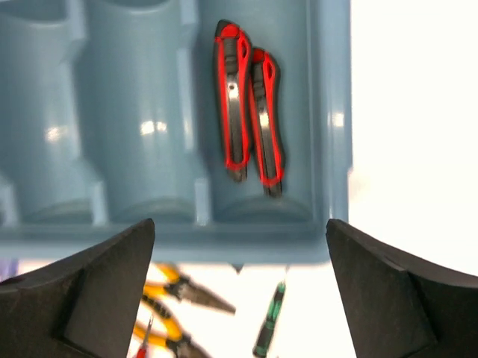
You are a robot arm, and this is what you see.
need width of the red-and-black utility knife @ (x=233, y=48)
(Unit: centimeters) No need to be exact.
3
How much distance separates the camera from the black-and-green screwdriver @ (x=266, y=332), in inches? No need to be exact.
14
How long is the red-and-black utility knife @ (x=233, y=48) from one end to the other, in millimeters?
151
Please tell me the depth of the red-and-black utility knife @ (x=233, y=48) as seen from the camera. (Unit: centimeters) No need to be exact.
28
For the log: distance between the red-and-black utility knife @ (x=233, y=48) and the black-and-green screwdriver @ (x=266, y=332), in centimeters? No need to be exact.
32
